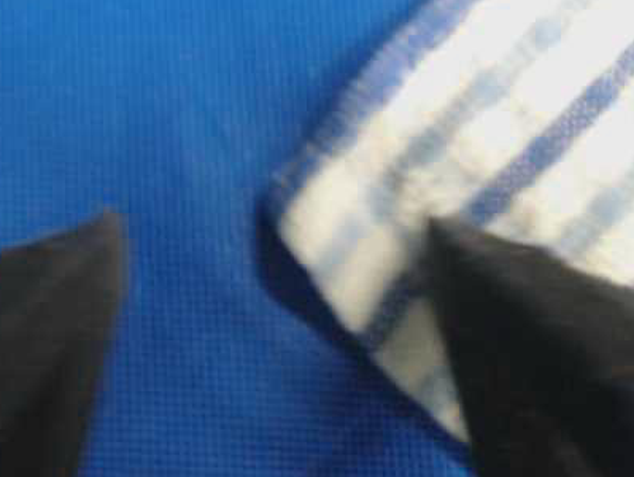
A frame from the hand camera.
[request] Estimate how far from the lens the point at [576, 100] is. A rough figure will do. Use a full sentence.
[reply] The z-distance from the camera to the point at [576, 100] is 0.18 m.
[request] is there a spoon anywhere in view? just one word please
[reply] no
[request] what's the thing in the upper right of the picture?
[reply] a striped cloth
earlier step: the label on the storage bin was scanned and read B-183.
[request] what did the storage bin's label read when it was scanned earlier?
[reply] the storage bin's label read B-183.
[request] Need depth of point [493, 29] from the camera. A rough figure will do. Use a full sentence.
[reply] Along the camera's viewing axis, point [493, 29] is 0.18 m out.
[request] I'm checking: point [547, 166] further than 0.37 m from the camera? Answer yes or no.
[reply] No
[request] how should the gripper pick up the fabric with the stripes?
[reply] pinch it gently near an edge or corner and lift slowly so it doesn't slip.
